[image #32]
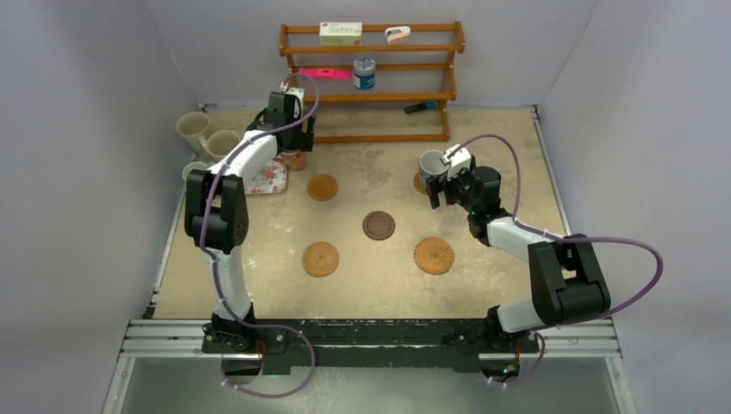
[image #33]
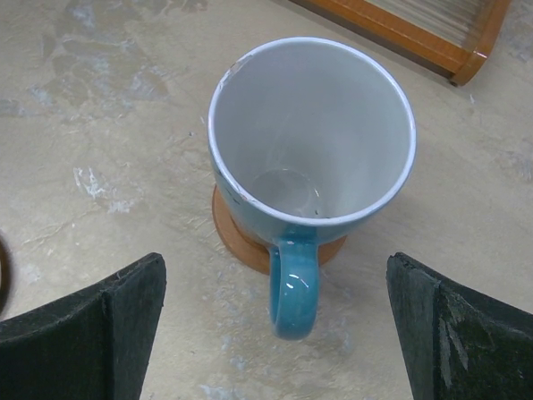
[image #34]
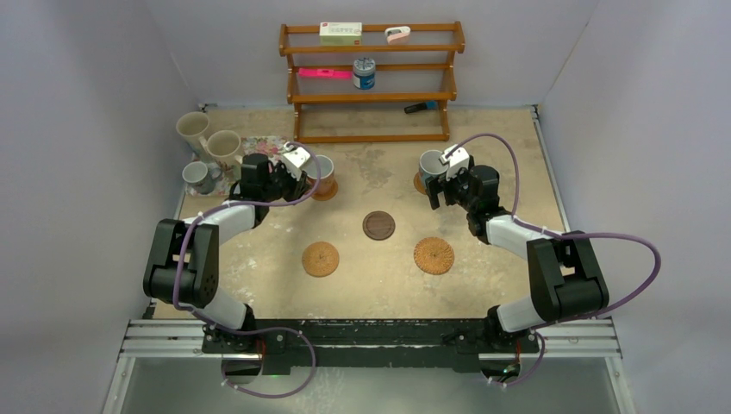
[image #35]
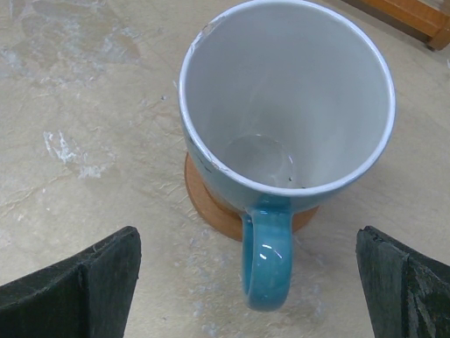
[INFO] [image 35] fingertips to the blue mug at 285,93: 8.3 centimetres
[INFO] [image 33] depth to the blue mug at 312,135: 21.0 centimetres
